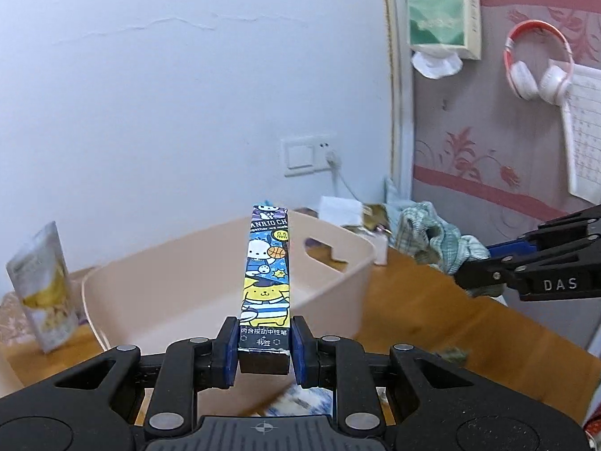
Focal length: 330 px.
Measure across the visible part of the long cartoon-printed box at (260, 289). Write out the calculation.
Physical span ~ 2.1 cm
Edges: (244, 289), (289, 290)
Apparent span = sqrt((289 - 244)**2 + (290 - 289)**2) = 45 px
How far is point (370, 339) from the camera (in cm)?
38.7
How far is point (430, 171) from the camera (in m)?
0.865
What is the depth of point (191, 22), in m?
0.540
